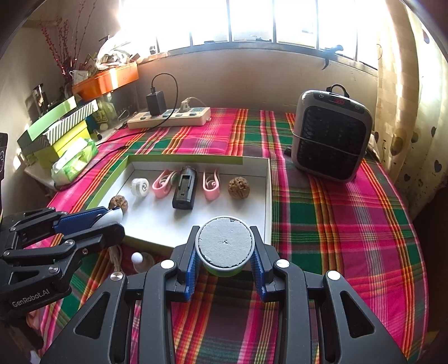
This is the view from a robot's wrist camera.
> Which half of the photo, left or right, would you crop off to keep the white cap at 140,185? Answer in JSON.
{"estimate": "right"}
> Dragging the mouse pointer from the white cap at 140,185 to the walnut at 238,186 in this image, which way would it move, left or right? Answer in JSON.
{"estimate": "right"}
